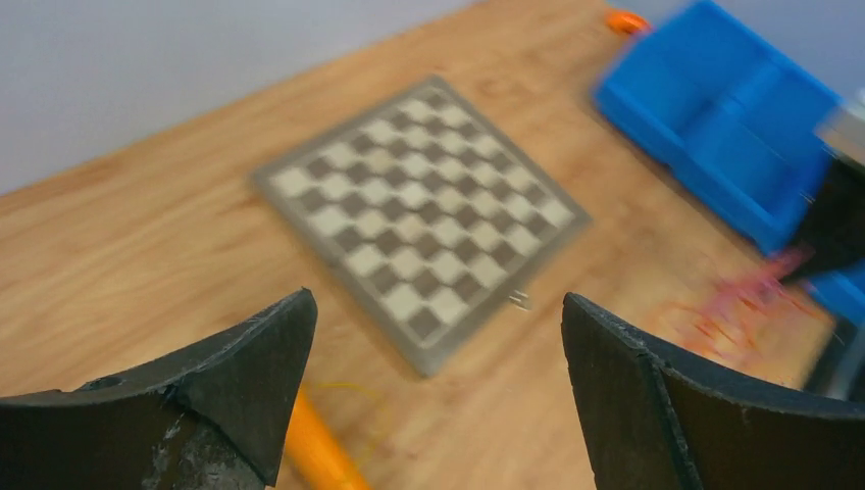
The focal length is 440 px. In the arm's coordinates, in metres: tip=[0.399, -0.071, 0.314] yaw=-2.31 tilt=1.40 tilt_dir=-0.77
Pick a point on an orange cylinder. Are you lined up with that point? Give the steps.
Orange cylinder: at (328, 470)
Where the gripper would land if lowered vertically: (383, 422)
Offset right in the picture: about -0.043 m
Offset up in the picture: about -0.043 m
Picture right, in the arm's axes = (cos(yaw), sin(yaw)) = (cos(-2.31), sin(-2.31)) = (-0.674, -0.739)
Picture up, in the arm's axes = (-sin(yaw), cos(yaw)) = (0.739, -0.674)
Move = offset right * picture right + offset up * picture up = -0.043 * (-0.674, -0.739) + (-0.043) * (0.739, -0.674) = (-0.003, 0.061) m
Target = tip + move = (0.399, -0.071) + (-0.003, 0.061) = (0.396, -0.010) m
Distance to move = sqrt((-0.003)^2 + 0.061^2) = 0.061 m
Lined up (within 0.02 m)? 0.061 >= 0.02, so no
